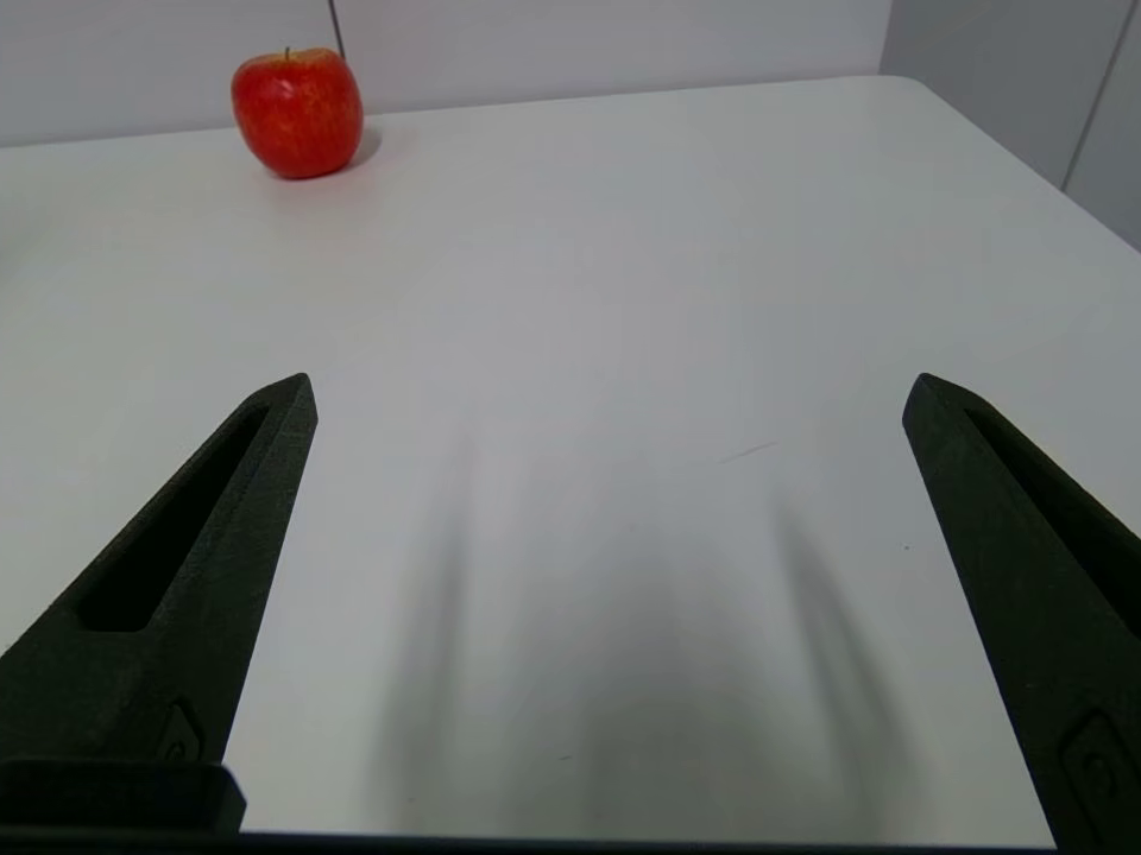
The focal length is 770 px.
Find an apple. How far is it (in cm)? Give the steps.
Location: (300, 114)
Endpoints: (284, 52), (314, 176)
Size in the image = √((314 - 284)² + (176 - 52)²) = 128 px
Physical size ≈ 7.3 cm
Distance from the camera = focal length · physical size / size in the image = 770 · 7.3 / 128 = 43.9 cm
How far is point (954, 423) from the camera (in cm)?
11.4
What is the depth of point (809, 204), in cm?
41.2
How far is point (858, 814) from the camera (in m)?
0.16
